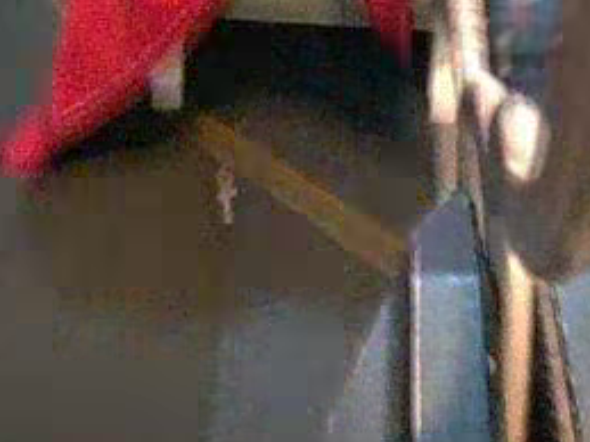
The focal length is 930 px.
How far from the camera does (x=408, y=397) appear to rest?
7.5 centimetres

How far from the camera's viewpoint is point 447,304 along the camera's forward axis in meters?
0.08

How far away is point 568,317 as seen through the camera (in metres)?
0.08

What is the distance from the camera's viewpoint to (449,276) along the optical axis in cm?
8.2

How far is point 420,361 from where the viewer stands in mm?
77

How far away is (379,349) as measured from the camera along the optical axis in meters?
0.08
